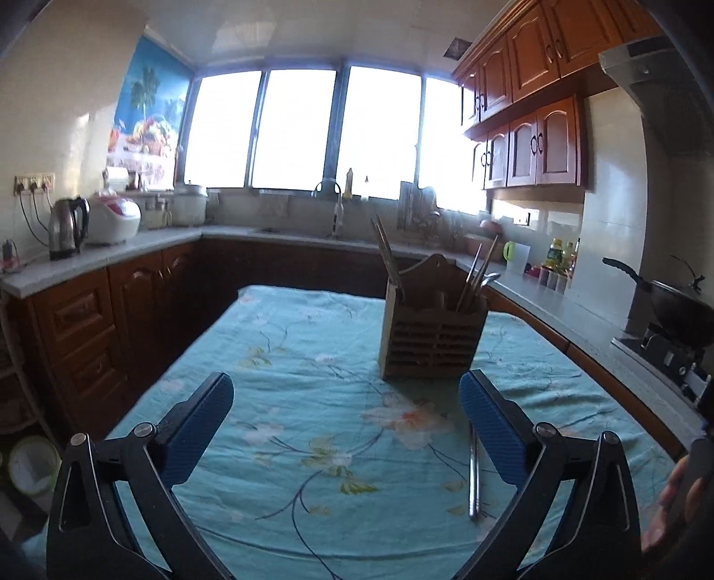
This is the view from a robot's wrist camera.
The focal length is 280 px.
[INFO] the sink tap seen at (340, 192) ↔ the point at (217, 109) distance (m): 1.40
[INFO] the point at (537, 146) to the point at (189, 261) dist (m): 1.86
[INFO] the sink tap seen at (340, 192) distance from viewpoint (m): 1.72
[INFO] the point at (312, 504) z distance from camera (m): 0.18
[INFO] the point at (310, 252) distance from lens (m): 1.39
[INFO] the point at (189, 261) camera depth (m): 1.30
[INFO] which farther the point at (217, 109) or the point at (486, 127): point at (217, 109)
